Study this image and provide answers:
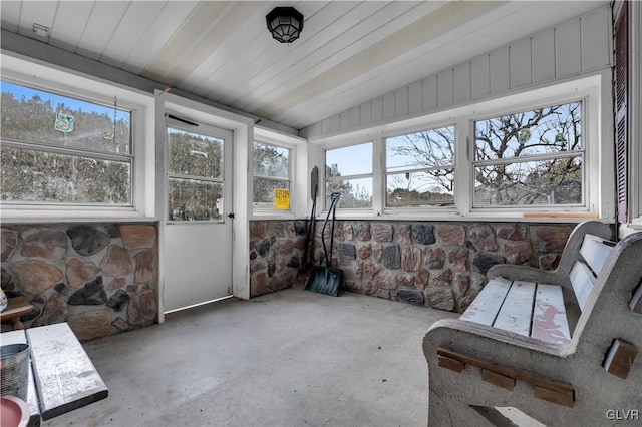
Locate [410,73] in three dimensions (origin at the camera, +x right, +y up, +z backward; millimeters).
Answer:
(965, 1505, -3193)

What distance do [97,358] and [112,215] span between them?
123 cm

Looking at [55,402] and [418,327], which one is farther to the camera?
[418,327]

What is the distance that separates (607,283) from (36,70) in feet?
11.4

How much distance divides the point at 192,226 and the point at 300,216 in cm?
161

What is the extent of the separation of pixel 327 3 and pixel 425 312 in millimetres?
2923

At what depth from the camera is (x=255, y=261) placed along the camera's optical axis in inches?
146

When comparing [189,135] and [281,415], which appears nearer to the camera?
[281,415]

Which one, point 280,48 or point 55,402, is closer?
point 55,402

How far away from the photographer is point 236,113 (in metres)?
3.66

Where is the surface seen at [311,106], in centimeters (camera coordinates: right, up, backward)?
(-12, 137, -381)

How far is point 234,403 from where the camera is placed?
1.60 metres

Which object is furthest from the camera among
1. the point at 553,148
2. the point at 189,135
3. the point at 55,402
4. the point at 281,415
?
the point at 189,135

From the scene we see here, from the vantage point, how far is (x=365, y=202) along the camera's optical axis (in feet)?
13.5

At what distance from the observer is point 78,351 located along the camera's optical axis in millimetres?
958

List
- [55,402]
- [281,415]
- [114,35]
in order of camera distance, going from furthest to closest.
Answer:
[114,35], [281,415], [55,402]

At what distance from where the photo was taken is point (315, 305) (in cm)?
336

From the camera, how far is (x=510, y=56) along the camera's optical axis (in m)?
2.78

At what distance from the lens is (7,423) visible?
54 cm

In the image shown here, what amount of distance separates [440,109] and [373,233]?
63.0 inches

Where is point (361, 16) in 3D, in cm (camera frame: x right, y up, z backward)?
(32, 154, -232)

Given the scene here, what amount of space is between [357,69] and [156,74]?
195cm

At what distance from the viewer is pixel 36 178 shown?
234 centimetres
